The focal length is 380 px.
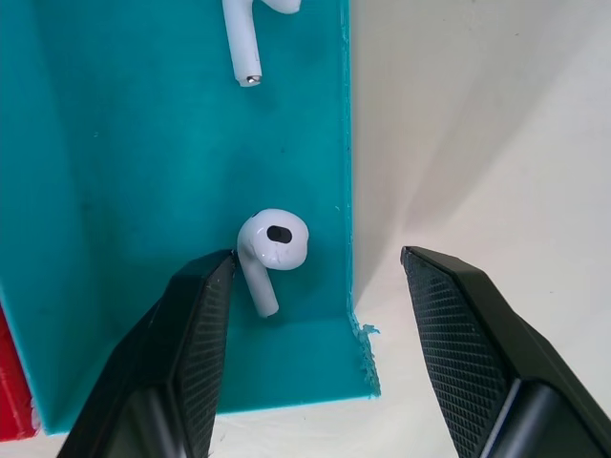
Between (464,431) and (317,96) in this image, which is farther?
(317,96)

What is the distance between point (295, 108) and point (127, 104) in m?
0.041

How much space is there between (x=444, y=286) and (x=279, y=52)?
6.6 centimetres

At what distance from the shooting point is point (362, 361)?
100mm

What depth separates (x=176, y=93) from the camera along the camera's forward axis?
0.300 feet

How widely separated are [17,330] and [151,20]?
72 millimetres

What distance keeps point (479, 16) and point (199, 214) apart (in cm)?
9.1

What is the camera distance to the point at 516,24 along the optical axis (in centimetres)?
10.0

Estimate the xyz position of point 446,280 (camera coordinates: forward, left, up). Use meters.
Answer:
(0.076, -0.030, -0.010)

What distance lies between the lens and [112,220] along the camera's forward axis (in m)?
0.099

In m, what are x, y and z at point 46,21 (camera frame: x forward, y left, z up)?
(0.083, 0.057, 0.046)

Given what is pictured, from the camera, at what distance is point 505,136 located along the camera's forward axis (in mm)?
110

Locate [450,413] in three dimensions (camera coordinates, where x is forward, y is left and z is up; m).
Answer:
(0.077, -0.031, -0.038)

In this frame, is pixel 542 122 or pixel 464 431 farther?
pixel 542 122

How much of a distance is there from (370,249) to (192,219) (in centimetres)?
5.2

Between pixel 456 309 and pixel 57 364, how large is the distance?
84 mm

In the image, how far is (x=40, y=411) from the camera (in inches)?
2.95

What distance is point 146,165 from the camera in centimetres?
9.6

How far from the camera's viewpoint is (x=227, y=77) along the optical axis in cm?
9.1

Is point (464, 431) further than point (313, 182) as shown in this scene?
No

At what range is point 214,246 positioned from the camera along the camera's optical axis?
10.4 cm
